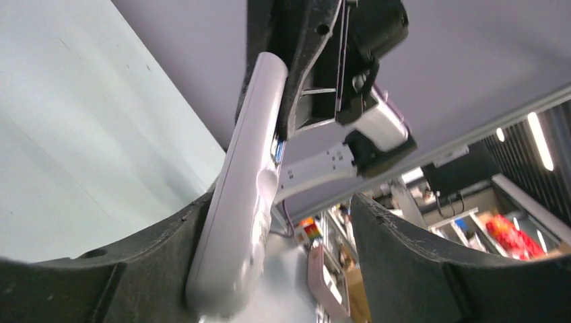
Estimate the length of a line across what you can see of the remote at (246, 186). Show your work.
Actual span ≈ 2.7 cm
Edge pixels: (219, 178), (274, 195)
Span in pixels = √((274 − 219)² + (195 − 178)²) = 58 px
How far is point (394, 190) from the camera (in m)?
1.17
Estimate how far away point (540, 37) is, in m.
0.69
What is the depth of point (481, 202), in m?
4.33
